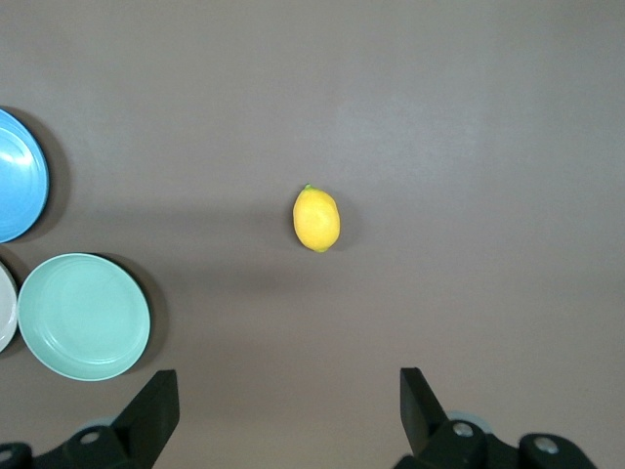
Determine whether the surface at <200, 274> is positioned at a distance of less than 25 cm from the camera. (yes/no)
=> no
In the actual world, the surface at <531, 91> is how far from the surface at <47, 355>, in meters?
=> 0.796 m
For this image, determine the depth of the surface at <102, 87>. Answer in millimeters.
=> 520 mm
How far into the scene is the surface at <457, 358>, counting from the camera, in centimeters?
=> 56.7 cm
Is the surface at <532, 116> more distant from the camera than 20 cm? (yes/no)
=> yes
